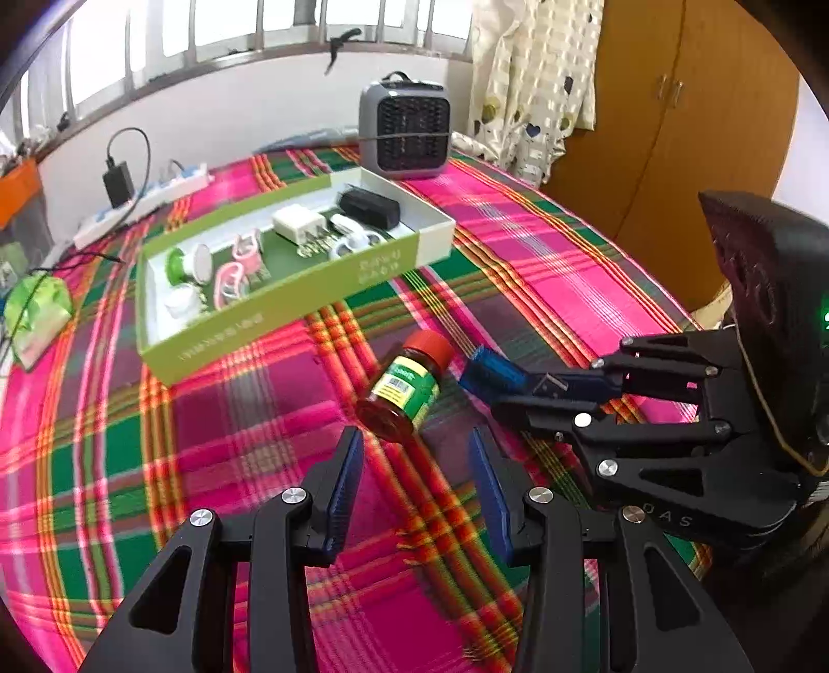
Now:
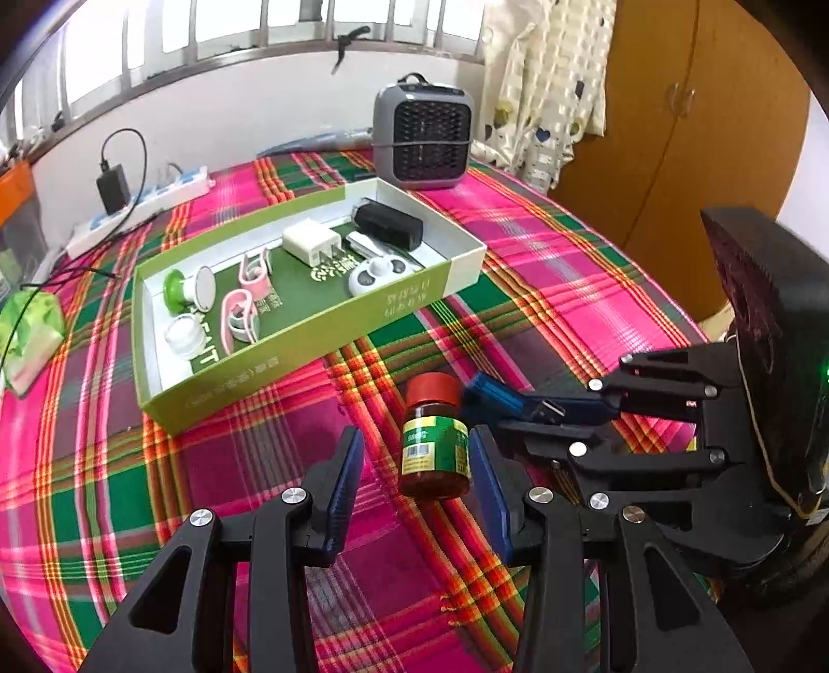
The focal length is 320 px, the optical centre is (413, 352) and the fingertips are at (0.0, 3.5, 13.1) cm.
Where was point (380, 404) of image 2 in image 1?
[351, 355]
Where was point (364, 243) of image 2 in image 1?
[346, 224]
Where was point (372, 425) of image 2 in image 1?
[343, 373]
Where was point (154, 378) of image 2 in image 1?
[153, 338]
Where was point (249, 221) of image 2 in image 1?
[244, 206]
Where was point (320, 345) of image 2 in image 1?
[298, 303]
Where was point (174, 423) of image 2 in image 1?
[169, 375]
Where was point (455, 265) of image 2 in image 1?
[423, 237]
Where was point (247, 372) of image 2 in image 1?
[234, 327]
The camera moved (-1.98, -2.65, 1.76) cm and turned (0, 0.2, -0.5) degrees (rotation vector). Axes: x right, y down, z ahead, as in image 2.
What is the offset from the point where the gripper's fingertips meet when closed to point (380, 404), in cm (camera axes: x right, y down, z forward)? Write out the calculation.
Same point in image 1: (351, 355)
Lens distortion: small
With the camera's turn undone = (351, 355) rotated by (0, -0.2, 0.5) degrees = (350, 354)
Disparity in y = 354 - 404 = -50 px
Pixels from centre = 354 - 352 = 2 px
Depth = (focal length * move down - pixels from centre * move ahead) / disparity = (320 * (-2.65) - 2 * 1.76) / (-50) = (-848 - 3.52) / (-50) = -851.52 / (-50) = 17.0 cm
Right of the camera = (x - centre x) * depth / focal length = (380 - 413) * 17.0 / 320 = -1.8 cm
Down from the camera = (y - centre y) * depth / focal length = (404 - 352) * 17.0 / 320 = 2.8 cm
Offset = (right, down, depth) - fingertips = (-1.8, 2.8, 17.0) - (0.0, 3.5, 13.1) = (-1.8, -0.7, 3.9) cm
Between the fingers? no
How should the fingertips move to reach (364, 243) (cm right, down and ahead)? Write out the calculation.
Same point in image 1: (346, 224)
Lens distortion: too large to triangulate
Estimated depth ≈ 24.4 cm
Right of the camera ≈ -3.9 cm
Down from the camera ≈ -8.8 cm
Offset = (right, down, depth) - fingertips = (-3.9, -8.8, 24.4) - (0.0, 3.5, 13.1) = (-3.9, -12.3, 11.3) cm
Between the fingers? no
